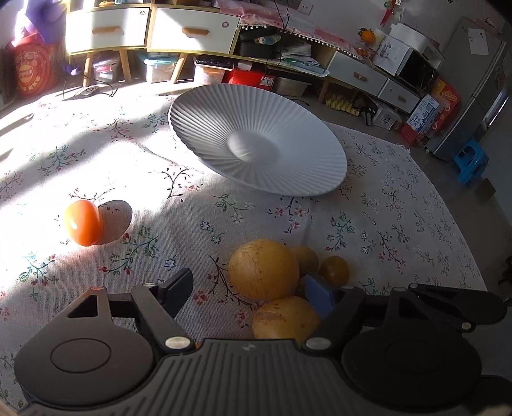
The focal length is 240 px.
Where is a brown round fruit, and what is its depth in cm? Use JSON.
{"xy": [264, 268], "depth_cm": 14.4}
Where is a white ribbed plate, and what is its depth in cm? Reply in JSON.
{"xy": [253, 136], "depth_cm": 28.4}
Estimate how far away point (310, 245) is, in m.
0.215
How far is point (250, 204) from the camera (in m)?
0.222
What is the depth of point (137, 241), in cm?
16.4
